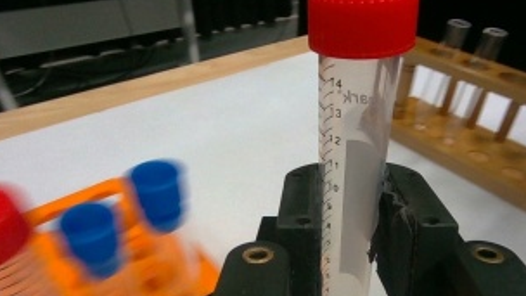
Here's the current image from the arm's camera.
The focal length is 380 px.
(1) I'm curious how long the blue cap at x=87, y=220 is. Use inches.
Solution: 0.9 inches
(2) Looking at this photo, what's the depth of the blue cap at x=87, y=220 (inches)?
Solution: 4.1 inches
